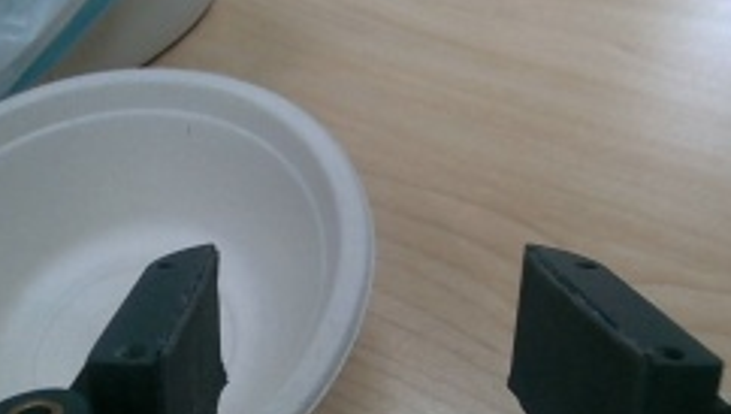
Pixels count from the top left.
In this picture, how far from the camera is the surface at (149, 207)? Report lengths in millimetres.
198 millimetres
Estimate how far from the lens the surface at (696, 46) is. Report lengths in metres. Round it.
0.26 metres
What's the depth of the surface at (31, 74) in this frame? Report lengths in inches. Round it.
8 inches
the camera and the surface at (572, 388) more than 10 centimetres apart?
no
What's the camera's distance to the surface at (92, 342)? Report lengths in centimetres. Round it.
18 centimetres
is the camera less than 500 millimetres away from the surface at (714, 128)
yes
